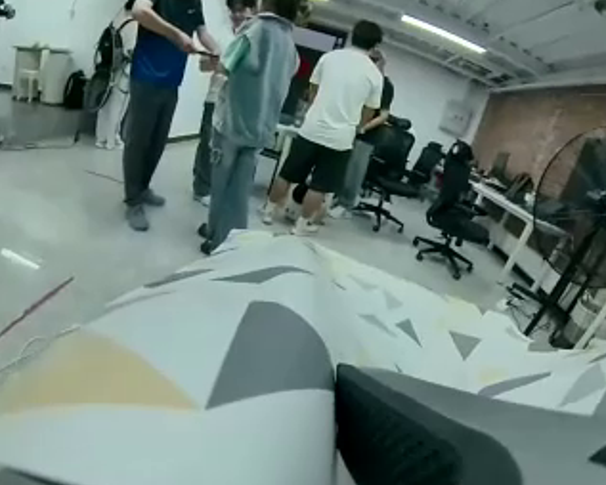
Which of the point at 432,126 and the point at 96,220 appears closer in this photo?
the point at 96,220

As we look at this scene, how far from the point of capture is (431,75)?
4.290m

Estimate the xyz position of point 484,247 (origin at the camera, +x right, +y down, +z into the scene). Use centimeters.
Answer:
(241.5, 8.9, 343.8)

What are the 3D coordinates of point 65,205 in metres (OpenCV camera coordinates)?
(-1.608, -0.228, 1.681)

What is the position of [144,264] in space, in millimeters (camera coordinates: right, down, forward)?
(-841, 123, 1456)

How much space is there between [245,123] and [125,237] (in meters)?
0.993

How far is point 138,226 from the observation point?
1.678 meters

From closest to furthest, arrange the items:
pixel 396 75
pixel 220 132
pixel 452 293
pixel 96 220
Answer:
pixel 220 132 < pixel 96 220 < pixel 452 293 < pixel 396 75

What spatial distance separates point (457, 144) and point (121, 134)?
3555 millimetres

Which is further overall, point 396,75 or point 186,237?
point 396,75

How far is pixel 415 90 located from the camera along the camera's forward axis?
14.603 ft

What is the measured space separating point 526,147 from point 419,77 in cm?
222.1

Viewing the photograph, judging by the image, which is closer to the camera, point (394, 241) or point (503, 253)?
point (394, 241)

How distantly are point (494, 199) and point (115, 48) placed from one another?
15.017 ft

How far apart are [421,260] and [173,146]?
331.5cm

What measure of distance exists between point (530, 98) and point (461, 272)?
319.8cm

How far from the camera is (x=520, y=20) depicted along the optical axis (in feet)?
7.524

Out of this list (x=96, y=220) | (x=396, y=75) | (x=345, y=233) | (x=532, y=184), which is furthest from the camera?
(x=396, y=75)

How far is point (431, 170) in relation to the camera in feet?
15.608

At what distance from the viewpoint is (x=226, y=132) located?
51.87 inches

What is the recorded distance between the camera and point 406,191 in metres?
2.840

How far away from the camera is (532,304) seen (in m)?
2.260

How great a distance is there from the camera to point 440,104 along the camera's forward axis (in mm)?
4449
